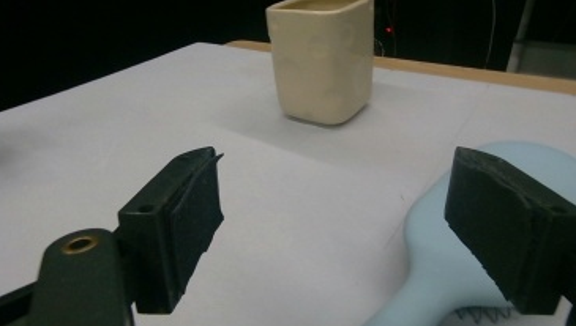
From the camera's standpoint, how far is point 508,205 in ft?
0.240

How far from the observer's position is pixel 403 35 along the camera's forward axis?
166.5 centimetres

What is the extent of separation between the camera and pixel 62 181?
303 millimetres

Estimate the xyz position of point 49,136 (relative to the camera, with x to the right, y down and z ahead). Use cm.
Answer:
(-25.7, -2.9, 38.2)

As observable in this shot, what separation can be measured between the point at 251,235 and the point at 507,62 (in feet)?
4.964

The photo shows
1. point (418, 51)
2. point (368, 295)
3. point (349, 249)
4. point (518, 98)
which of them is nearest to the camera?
point (368, 295)

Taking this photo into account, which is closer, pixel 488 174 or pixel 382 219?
pixel 488 174

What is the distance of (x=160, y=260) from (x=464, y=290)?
0.424 feet

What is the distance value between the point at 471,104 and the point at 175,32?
959 mm

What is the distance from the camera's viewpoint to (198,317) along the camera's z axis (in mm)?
182

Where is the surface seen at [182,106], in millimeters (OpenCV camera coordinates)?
(-125, -67, 413)

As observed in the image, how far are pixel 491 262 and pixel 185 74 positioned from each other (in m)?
0.494

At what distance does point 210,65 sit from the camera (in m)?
0.532

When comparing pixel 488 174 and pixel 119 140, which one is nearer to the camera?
pixel 488 174

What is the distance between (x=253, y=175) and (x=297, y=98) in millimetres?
93

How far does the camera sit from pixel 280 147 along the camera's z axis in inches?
12.25

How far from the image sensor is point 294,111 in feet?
1.113

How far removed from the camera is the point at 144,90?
469mm

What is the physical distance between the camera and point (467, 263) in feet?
0.479

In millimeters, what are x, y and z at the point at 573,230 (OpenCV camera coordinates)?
(56, 13, 64)

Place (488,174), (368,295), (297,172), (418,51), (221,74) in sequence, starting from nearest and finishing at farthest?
(488,174) < (368,295) < (297,172) < (221,74) < (418,51)

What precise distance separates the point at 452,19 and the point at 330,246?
1.533 meters

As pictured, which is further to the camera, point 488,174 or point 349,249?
point 349,249
